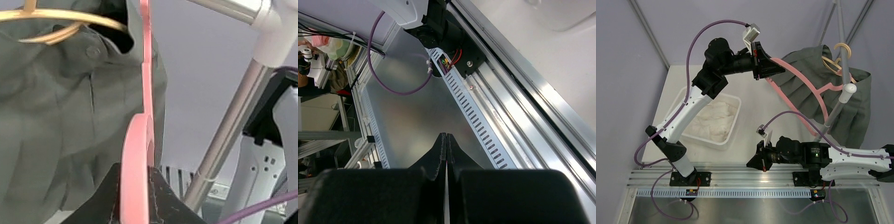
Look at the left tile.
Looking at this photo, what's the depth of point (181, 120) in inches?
31.8 inches

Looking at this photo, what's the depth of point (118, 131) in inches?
18.6 inches

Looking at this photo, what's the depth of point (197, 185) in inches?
16.1 inches

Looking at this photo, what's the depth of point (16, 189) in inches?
16.8 inches

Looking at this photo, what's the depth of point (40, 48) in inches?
14.0 inches

